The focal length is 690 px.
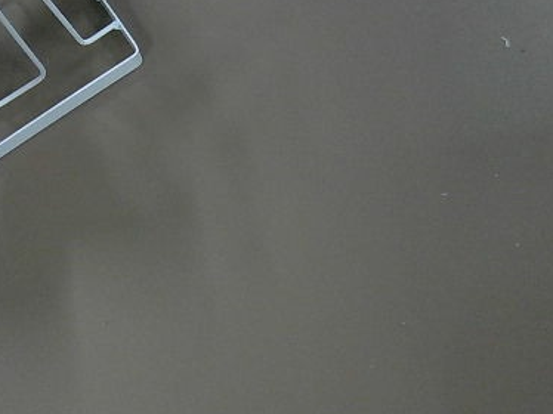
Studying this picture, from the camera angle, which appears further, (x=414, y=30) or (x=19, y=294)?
(x=414, y=30)

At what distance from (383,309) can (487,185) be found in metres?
0.10

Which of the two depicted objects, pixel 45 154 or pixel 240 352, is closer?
pixel 240 352

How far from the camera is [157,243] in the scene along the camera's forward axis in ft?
1.34

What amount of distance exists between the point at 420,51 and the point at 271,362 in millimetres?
213

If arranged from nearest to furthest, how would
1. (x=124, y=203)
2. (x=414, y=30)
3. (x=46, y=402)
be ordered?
(x=46, y=402) < (x=124, y=203) < (x=414, y=30)

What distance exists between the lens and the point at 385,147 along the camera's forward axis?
1.396 feet

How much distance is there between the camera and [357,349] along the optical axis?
39.6 cm

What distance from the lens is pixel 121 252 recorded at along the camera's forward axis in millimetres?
407

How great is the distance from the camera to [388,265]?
408mm

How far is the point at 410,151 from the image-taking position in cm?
42.5

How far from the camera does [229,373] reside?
1.282 ft

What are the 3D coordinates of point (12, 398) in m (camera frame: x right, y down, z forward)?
(-0.153, 0.112, 0.385)

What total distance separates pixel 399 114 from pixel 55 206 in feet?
0.72

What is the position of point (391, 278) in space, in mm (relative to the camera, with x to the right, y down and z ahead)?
(66, 42, 406)

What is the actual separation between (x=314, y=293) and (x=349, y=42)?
160 millimetres

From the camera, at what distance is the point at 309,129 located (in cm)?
42.8

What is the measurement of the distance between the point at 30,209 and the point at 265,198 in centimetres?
14.5

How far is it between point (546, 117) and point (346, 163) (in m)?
0.12

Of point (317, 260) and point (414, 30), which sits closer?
point (317, 260)

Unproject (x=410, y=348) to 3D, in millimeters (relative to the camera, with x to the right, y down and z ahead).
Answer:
(75, 80, 396)

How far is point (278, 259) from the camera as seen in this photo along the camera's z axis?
0.41 meters

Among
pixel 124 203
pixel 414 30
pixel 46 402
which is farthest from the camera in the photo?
pixel 414 30
